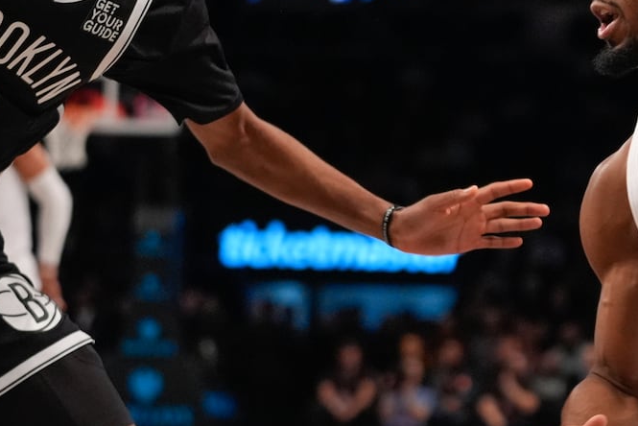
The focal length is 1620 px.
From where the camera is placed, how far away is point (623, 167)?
11.0ft

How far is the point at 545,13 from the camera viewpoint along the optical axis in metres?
21.2

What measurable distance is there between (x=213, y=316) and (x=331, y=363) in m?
1.19

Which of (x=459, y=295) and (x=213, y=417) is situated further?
(x=459, y=295)

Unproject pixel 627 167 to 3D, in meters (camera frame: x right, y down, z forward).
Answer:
(0.64, -0.09, 3.33)

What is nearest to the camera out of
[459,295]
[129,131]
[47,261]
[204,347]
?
[47,261]

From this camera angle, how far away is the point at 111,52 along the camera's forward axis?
3.52 meters

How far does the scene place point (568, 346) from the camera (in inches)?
552

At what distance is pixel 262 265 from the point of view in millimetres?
19920

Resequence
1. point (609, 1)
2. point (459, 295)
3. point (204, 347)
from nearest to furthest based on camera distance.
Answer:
point (609, 1)
point (204, 347)
point (459, 295)

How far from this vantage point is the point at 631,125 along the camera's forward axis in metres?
20.0

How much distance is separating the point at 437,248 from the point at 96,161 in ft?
57.1

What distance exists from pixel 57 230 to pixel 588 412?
4369 millimetres

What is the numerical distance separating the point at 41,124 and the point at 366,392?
35.4 feet

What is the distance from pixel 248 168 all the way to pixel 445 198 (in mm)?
479

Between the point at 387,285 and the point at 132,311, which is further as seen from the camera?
the point at 387,285

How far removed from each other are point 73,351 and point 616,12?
1.36m

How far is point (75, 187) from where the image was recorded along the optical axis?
20.7m

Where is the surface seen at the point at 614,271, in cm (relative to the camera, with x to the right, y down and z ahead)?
(62, 12, 340)

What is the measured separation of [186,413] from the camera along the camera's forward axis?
13956 mm

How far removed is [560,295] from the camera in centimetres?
1662

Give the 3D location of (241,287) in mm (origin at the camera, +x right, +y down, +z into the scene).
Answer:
(-952, 915, 20166)

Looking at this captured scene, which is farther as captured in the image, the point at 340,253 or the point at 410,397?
the point at 340,253
